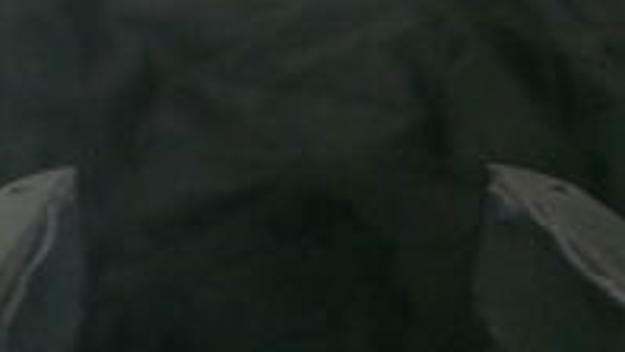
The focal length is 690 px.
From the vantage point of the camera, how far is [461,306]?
18.8 cm

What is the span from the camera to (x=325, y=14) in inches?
8.84

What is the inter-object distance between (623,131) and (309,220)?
0.364ft

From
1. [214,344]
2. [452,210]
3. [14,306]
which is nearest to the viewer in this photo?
[14,306]

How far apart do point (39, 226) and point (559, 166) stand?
0.178m

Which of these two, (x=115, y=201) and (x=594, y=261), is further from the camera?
(x=115, y=201)

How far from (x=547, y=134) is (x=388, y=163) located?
5.7cm

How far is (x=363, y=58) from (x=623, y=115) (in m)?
0.086

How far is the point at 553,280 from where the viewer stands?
87mm

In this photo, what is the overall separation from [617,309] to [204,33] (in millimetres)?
158

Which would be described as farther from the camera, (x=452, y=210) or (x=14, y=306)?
(x=452, y=210)

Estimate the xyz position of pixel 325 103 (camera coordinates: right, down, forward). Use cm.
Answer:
(0.3, -2.2, 20.7)

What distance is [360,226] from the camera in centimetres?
19.3

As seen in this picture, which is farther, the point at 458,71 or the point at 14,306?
the point at 458,71

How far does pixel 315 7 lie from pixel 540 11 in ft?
0.259

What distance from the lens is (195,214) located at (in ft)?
0.587

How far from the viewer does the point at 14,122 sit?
17.4cm

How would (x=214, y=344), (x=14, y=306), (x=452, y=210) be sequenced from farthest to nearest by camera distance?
(x=452, y=210)
(x=214, y=344)
(x=14, y=306)

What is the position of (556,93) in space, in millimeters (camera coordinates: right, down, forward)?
(77, -27, 235)

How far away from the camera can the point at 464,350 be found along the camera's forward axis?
18.1 cm

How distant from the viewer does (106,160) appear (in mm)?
180

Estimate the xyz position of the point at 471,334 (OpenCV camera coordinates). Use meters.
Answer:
(0.040, 0.041, 0.184)

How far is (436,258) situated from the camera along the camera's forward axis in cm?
19.2
